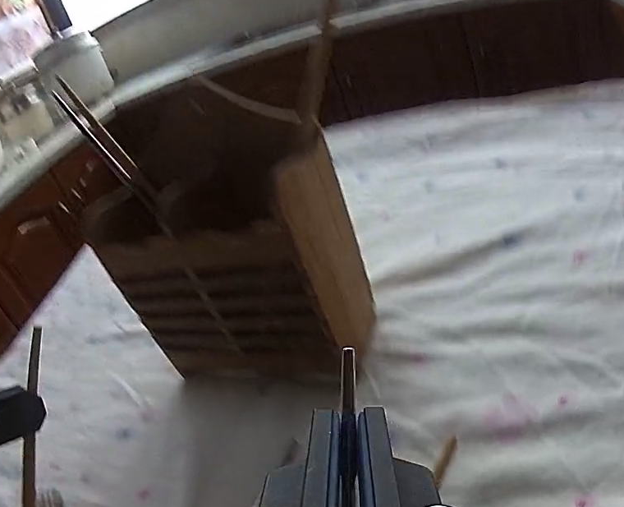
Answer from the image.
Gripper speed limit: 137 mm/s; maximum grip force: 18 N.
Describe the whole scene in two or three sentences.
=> A brown wooden holder with open compartments and slatted sides stands on a pale cloth with faint coloured spots, with long thin sticks or utensils poking out of it. A dark gripper at the bottom of the view holds a thin, upright object. Behind the cloth there are dark wooden cabinets, a light countertop and a bright area at the upper left.
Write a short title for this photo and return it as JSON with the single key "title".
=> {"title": "Gripper Facing a Wooden Holder on a Spotted Cloth"}
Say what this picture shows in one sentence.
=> The picture shows a dark gripper holding a thin object in front of a brown wooden holder on a pale, spotted cloth in what looks like a kitchen.
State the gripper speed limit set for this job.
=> The gripper speed limit is 137 mm/s.
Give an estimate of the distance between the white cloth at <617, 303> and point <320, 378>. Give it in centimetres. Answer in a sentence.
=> It comes to 19.5 cm.
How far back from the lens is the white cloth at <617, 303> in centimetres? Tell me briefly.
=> About 27.2 cm.
